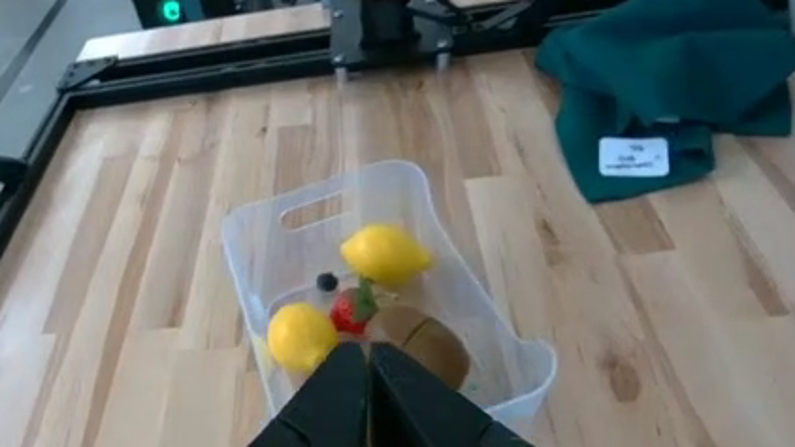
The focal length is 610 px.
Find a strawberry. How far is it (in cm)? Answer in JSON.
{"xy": [355, 306], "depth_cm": 37.6}
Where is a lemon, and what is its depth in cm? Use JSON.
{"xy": [383, 253], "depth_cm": 40.3}
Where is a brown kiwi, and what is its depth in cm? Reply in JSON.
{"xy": [400, 327], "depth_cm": 34.8}
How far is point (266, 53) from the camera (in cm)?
68.9
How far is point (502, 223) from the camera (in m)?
0.461
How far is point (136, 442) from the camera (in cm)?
38.1
